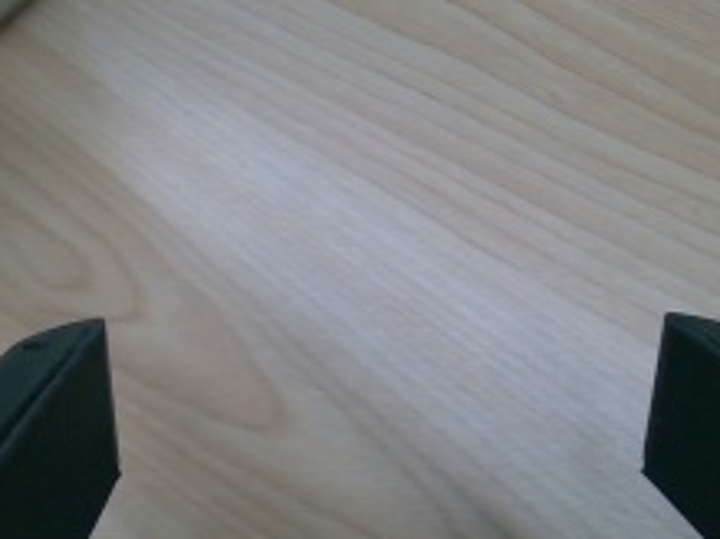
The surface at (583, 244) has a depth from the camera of 15.5 cm.
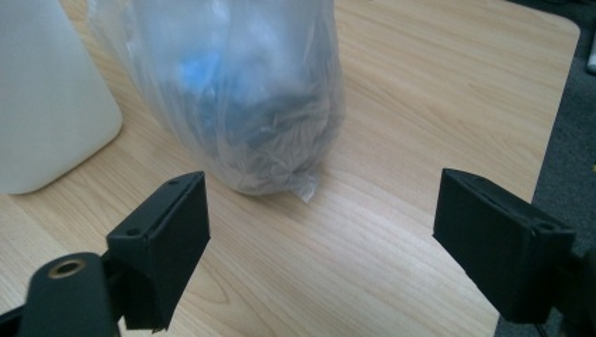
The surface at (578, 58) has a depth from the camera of 141.9 cm.
